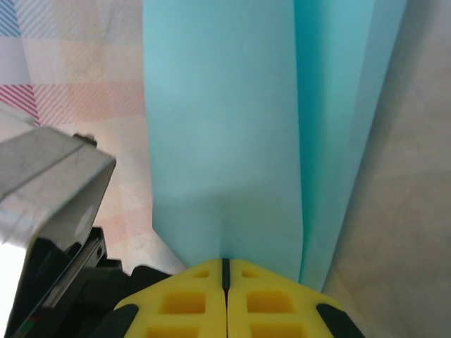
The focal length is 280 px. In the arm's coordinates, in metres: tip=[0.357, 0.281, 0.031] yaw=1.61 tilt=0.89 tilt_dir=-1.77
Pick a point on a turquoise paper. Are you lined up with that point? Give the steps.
Turquoise paper: pixel (221, 87)
Spot straight below the gripper: (250, 261)
Gap right in the picture ≈ -0.007 m
Gap up in the picture ≈ 0.060 m
Picture right, in the arm's axes = (cos(yaw), sin(yaw)) = (cos(1.61), sin(1.61)) = (-0.039, 0.999)
Picture up, in the arm's axes = (-sin(yaw), cos(yaw)) = (-0.999, -0.039)
Move = gap right × picture right + gap up × picture up = -0.007 × (-0.039, 0.999) + 0.060 × (-0.999, -0.039) = (-0.060, -0.009) m
Target = tip + move = (0.357, 0.281) + (-0.060, -0.009) = (0.297, 0.272) m
Distance to move = √((-0.060)² + (-0.009)²) = 0.061 m
Lined up (within 0.02 m)? 0.061 ≥ 0.02, so no
